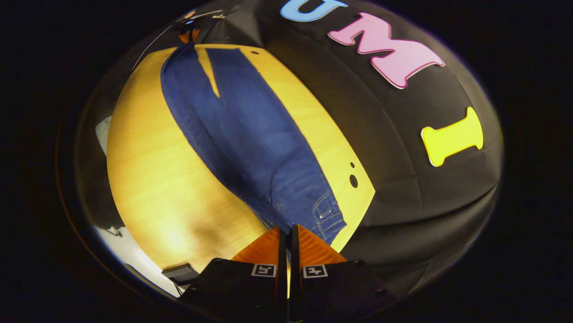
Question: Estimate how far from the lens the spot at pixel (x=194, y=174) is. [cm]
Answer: roughly 20.9 cm

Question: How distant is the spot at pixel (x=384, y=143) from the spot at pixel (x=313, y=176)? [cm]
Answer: roughly 32.6 cm

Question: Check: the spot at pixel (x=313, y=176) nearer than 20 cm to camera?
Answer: nope

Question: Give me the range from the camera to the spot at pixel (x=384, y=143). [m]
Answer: roughly 0.437 m

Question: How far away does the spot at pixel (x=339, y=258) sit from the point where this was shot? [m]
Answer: roughly 0.072 m

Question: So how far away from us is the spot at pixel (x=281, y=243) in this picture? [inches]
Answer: roughly 3.8 in

